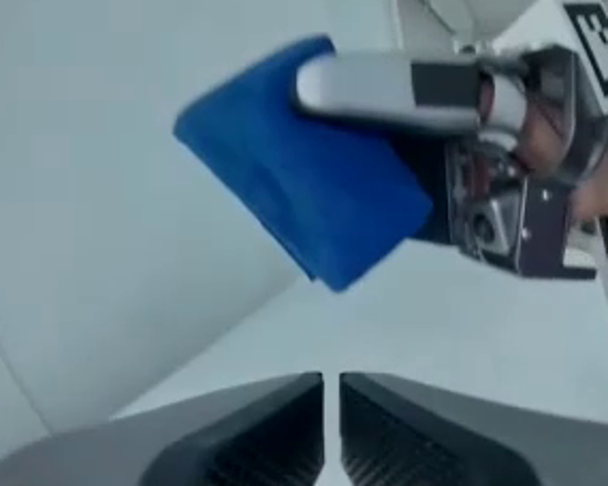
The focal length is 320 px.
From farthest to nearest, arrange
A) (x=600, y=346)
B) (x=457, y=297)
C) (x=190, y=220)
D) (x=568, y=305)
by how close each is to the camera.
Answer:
1. (x=190, y=220)
2. (x=457, y=297)
3. (x=568, y=305)
4. (x=600, y=346)

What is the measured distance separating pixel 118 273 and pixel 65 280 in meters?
0.099

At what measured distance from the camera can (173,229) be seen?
25.67 inches

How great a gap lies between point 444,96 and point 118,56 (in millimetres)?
621

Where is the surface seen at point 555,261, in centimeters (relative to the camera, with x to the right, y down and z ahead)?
(12.6, 1.2, 13.6)

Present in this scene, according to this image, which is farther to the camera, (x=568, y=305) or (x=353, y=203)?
(x=568, y=305)

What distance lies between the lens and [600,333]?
36.2 centimetres

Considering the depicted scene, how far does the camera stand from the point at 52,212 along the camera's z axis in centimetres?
45.9

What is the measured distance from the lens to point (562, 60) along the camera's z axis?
0.356ft

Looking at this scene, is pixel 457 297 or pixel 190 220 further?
pixel 190 220

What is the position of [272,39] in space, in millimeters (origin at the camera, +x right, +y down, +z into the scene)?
(-96, -569, 798)

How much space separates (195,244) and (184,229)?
0.044 m

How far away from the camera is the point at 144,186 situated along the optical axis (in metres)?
0.586

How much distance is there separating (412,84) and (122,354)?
676 mm

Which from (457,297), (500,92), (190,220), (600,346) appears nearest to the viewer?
(500,92)

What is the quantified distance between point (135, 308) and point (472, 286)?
66.3cm

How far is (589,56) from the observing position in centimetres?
10.7

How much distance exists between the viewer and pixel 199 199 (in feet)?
2.272

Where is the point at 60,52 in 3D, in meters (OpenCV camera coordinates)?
(-0.414, -0.307, 0.416)

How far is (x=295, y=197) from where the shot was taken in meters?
0.141

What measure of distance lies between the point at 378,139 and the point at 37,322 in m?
0.597

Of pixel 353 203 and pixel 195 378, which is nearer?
pixel 353 203

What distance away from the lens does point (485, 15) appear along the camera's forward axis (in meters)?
3.291
